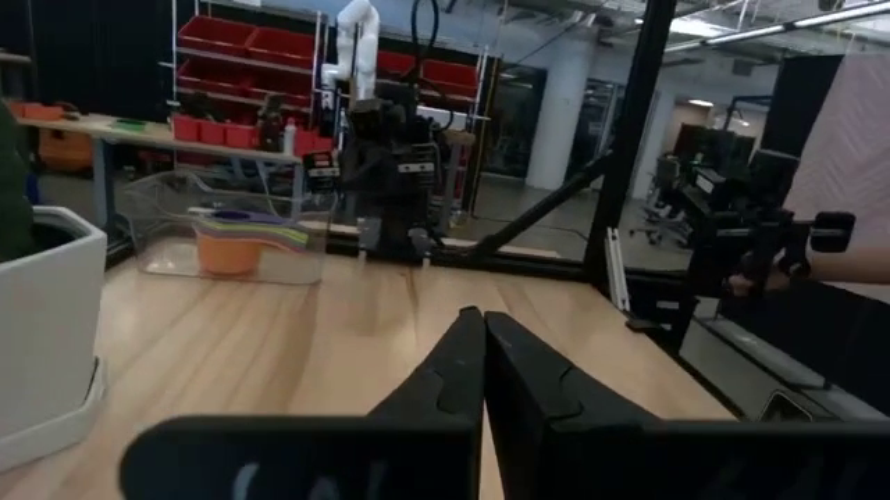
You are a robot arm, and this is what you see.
1. How broad is the basket at x=212, y=234?
117 mm
2. what length is the basket at x=212, y=234
250 mm
3. Find the distance between the basket at x=212, y=234 and the camera.
582 mm
